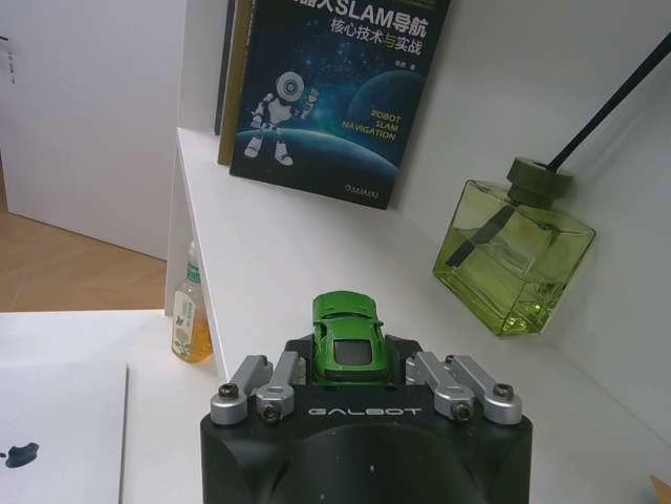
The distance from the camera to the shelf @ (316, 253) is 0.348m.
The distance from the camera to point (251, 55) is 0.417m.
The distance from the camera to point (191, 432) is 0.551m.
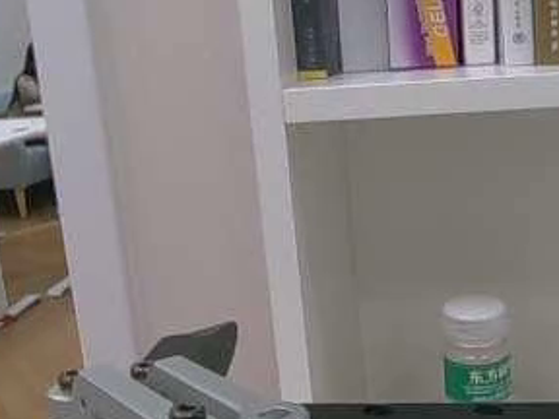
The distance from the camera to point (503, 43) is 0.425m.
The distance from the camera to point (350, 249) is 0.649m.
The distance from the camera to point (361, 346) is 0.689m.
